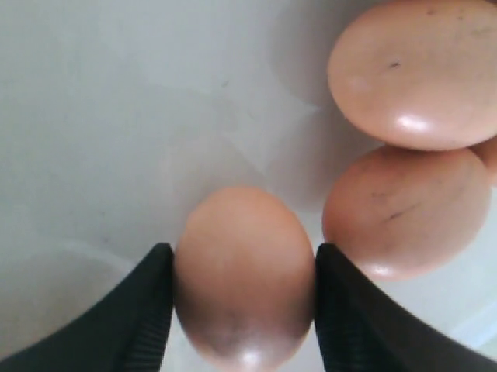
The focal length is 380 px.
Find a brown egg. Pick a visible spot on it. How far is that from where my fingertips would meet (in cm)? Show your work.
Where the fingertips would meet: at (245, 271), depth ≈ 12.0 cm
Brown egg: at (244, 261), depth ≈ 9.4 cm
Forward = object depth - fingertip depth = 9.4 - 12.0 = -2.6 cm
Right of the fingertips ≈ 0.0 cm
Down from the fingertips ≈ -0.9 cm
Straight-line distance = √(forward² + right² + down²) = √((-2.6)² + 0.0² + (-0.9)²) = 2.8 cm
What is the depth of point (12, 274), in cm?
10.9
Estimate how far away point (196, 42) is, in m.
0.106
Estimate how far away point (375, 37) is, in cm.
9.3
